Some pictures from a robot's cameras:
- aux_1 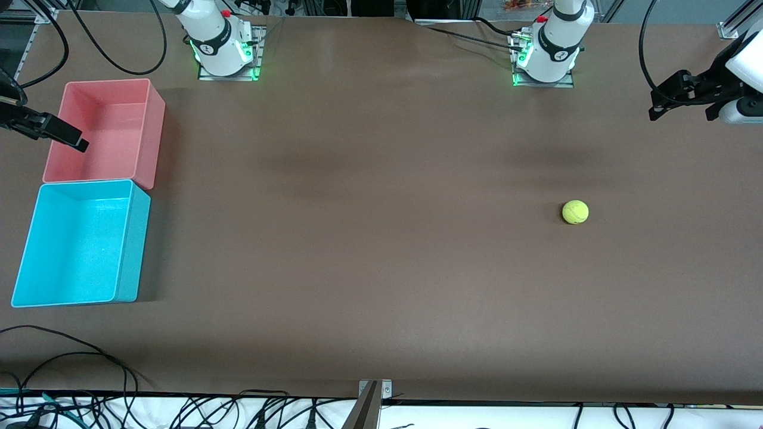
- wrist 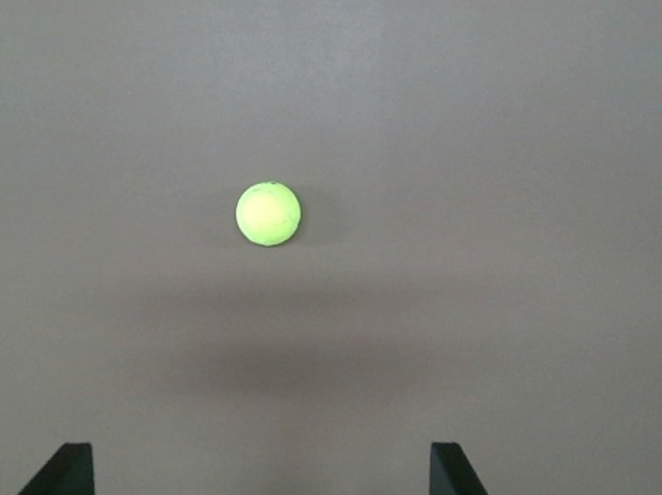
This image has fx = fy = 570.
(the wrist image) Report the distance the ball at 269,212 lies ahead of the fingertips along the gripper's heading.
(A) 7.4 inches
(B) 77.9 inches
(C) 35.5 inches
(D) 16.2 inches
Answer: (D)
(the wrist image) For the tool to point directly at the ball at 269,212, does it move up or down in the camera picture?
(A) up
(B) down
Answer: (A)
